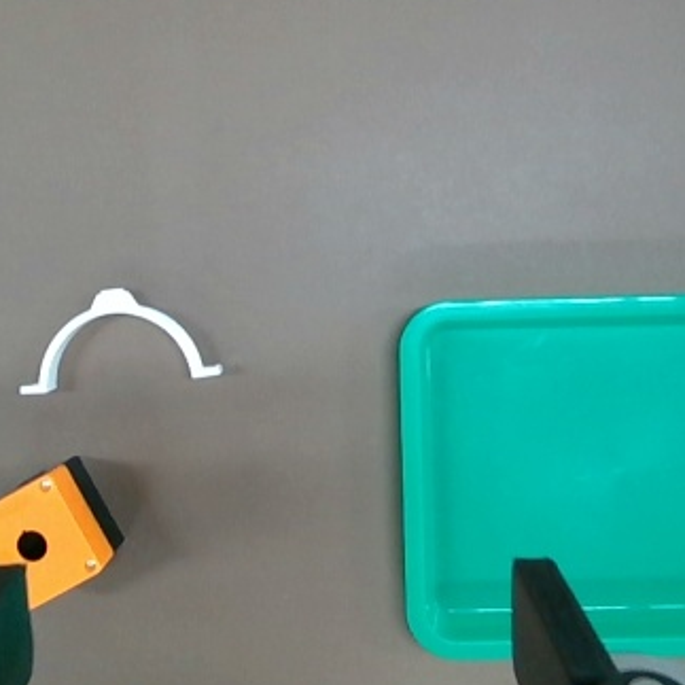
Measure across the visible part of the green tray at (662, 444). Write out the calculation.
Physical size: about 26.1 cm
Edges: (628, 297), (637, 648)
Size in pixels = sqrt((637 - 628)^2 + (648 - 297)^2) = 351 px
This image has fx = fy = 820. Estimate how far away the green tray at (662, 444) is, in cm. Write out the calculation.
Depth = focal length * physical size / size in pixels = 820 * 26.1 / 351 = 61.0 cm
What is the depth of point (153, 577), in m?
0.633
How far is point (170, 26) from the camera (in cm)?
62.8
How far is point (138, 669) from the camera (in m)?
0.635
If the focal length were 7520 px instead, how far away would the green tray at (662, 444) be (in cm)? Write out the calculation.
Depth = focal length * physical size / size in pixels = 7520 * 26.1 / 351 = 559.2 cm
